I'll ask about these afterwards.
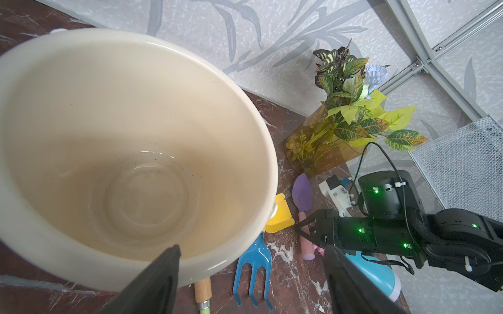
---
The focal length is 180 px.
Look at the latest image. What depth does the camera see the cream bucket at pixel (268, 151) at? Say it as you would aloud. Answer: two hundred three millimetres
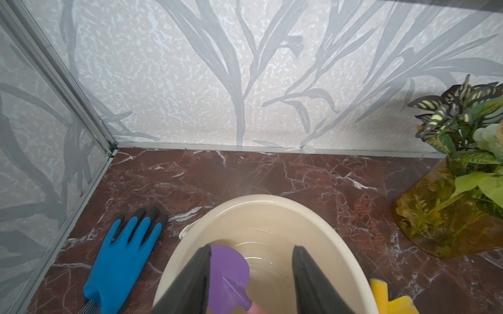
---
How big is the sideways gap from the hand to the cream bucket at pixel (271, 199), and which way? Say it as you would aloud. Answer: right by twenty-eight millimetres
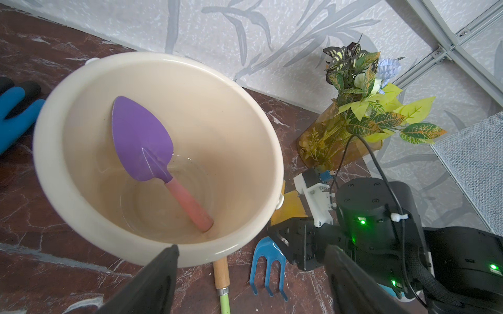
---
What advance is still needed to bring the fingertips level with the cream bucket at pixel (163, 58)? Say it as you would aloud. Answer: one hundred sixty-eight millimetres
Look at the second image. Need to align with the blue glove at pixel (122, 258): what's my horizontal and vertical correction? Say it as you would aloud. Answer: left by two hundred twenty-six millimetres, then down by two hundred three millimetres
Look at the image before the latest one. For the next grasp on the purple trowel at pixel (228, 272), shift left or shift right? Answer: left
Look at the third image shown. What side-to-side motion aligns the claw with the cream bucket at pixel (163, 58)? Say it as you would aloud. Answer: left by one hundred millimetres
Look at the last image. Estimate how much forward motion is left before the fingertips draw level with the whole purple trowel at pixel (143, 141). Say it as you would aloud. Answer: one hundred forty-five millimetres
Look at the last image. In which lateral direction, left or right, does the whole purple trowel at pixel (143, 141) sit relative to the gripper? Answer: left
